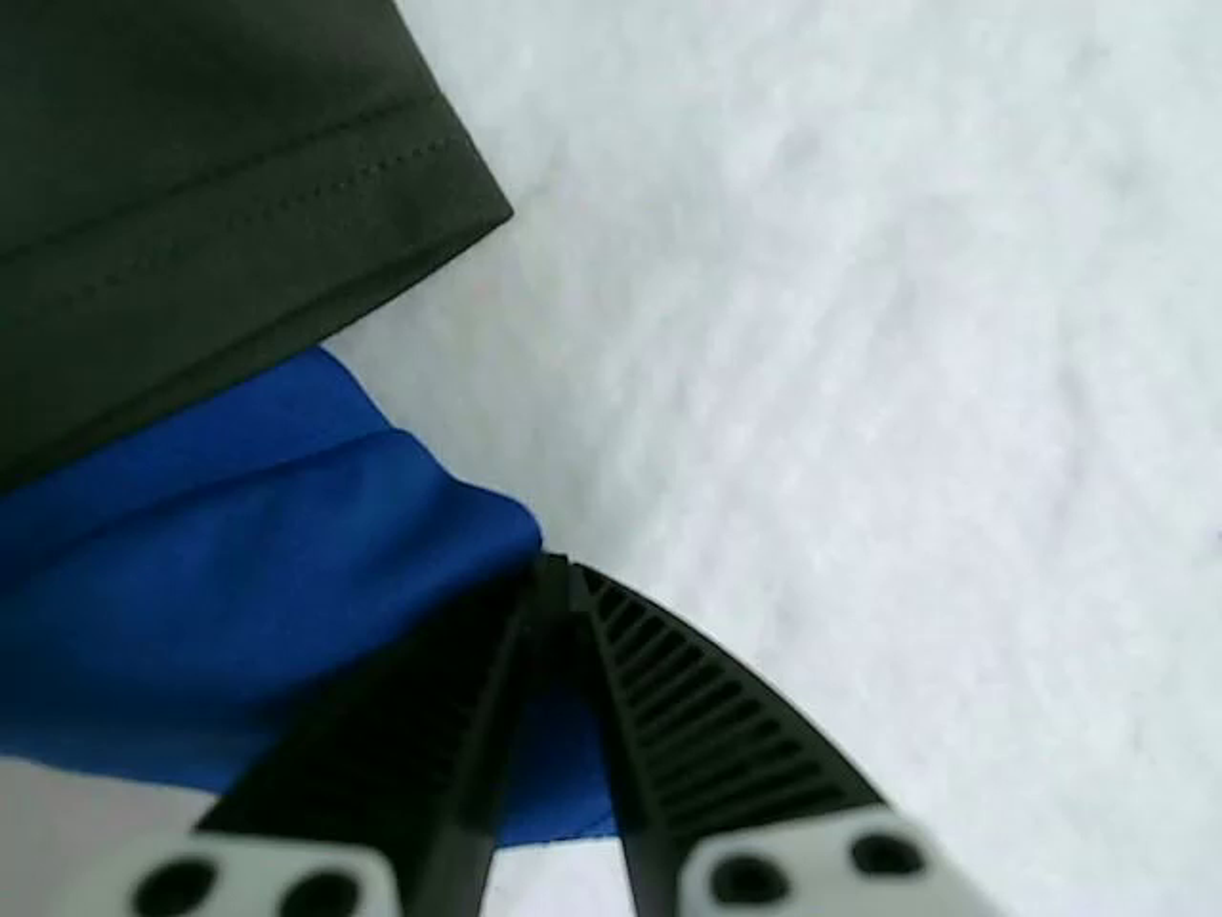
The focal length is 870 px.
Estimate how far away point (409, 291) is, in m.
0.123
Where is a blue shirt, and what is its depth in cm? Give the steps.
Pixel: (231, 575)
Opposite edges: (119, 439), (309, 691)
Span in the image = sqrt((309 - 119)^2 + (691 - 439)^2) = 316 px
Physical span ≈ 3.7 cm
Depth = focal length * physical span / span in the image = 870 * 3.7 / 316 = 10.2 cm
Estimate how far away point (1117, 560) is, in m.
0.128
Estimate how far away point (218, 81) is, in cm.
9.7
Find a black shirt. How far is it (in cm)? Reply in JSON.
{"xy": [193, 172], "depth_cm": 9.8}
